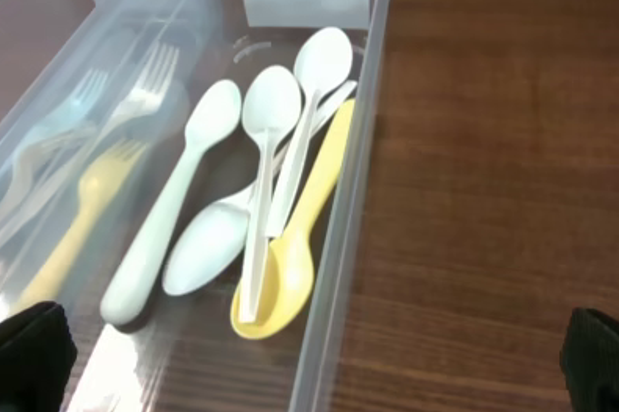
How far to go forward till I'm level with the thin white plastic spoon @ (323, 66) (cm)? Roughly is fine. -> Along where the gripper points, the separation between its tips and the thin white plastic spoon @ (323, 66) is 24 centimeters.
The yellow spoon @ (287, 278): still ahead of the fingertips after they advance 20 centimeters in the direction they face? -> no
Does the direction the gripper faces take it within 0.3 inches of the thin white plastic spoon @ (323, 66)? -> no
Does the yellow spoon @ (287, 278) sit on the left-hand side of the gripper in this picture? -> yes
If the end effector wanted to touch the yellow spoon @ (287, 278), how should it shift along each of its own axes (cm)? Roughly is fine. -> In the gripper frame, the offset from the fingertips to the yellow spoon @ (287, 278) is 1 centimeter left, 8 centimeters down and 11 centimeters forward.
